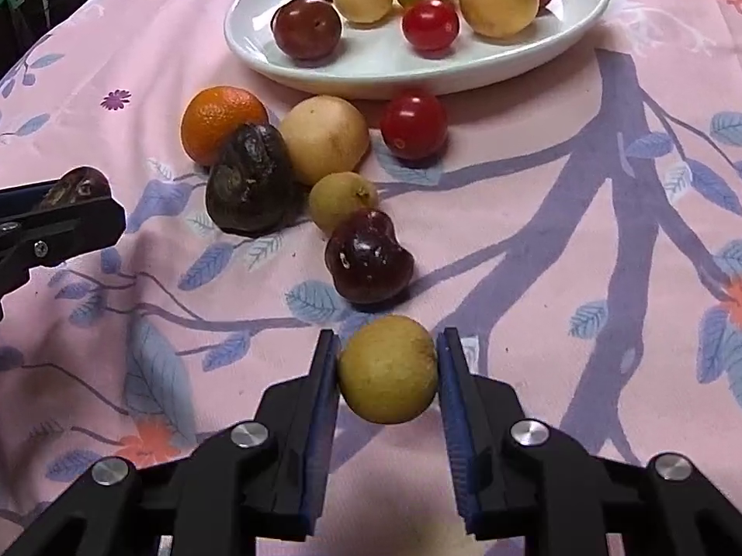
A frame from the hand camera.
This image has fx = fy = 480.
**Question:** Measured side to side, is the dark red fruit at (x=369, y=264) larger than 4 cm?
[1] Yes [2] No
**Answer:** 2

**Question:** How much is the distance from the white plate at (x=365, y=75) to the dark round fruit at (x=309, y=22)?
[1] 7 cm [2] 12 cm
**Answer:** 1

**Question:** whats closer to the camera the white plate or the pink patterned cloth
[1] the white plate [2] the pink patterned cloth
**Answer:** 2

